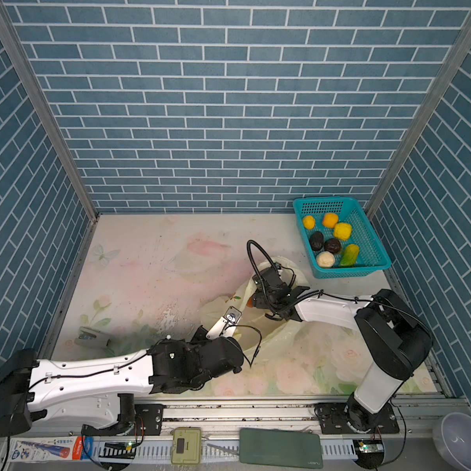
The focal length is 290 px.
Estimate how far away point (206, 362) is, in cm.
52.2
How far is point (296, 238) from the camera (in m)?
1.16
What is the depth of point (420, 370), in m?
0.84
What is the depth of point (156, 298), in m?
0.99
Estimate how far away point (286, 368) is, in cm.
84.6
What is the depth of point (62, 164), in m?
1.05
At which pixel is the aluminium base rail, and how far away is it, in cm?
(219, 422), 76.8 cm
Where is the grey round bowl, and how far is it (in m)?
(462, 440), 0.717 m
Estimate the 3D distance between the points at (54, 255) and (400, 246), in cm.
124.5
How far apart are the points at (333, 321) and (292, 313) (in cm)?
11.6
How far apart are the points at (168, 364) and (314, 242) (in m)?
0.76
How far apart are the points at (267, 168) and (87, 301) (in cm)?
80.4
